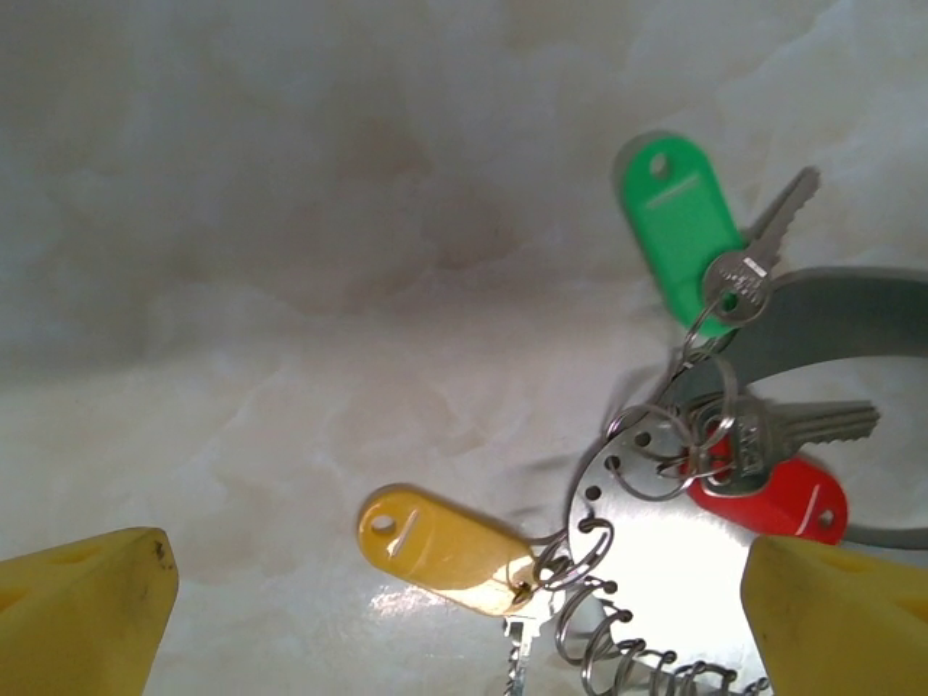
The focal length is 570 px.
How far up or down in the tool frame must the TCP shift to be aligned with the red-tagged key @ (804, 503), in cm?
down by 2.8
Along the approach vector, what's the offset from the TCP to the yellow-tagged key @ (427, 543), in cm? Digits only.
3.9
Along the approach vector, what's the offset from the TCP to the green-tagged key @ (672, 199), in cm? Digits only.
6.5
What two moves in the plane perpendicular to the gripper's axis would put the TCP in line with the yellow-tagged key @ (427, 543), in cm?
left by 0.8 / down by 3.4
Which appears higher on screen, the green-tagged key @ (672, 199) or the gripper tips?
the green-tagged key @ (672, 199)
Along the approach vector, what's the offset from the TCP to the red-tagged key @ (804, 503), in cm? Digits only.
4.6
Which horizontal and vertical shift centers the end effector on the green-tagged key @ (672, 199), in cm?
right by 4.9 / up by 4.6
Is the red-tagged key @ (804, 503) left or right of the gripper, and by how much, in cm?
right by 9.0
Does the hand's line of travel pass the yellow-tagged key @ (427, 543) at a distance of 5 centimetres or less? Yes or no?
yes
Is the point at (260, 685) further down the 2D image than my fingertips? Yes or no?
yes
